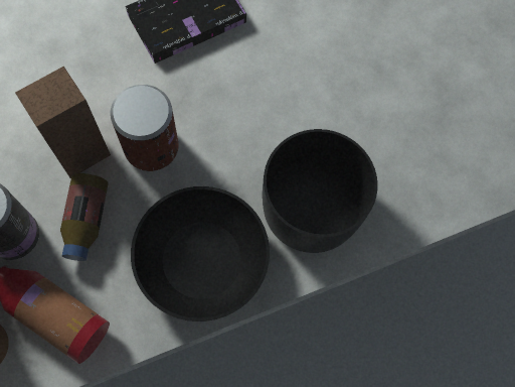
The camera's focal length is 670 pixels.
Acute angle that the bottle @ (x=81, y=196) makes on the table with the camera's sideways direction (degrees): 84
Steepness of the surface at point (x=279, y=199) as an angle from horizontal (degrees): 0
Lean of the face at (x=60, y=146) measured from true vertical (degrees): 0
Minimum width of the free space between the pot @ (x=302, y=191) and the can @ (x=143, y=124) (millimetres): 124
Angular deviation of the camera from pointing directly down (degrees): 19
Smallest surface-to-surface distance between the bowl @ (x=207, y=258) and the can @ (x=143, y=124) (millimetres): 51
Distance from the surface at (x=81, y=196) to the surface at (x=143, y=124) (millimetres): 123
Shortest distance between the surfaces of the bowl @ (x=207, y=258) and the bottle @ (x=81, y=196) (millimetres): 51
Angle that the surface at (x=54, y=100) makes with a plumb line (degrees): 90
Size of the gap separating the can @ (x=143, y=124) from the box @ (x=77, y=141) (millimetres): 18
